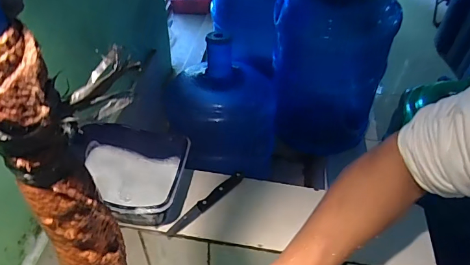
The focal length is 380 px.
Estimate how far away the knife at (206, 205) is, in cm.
64.4
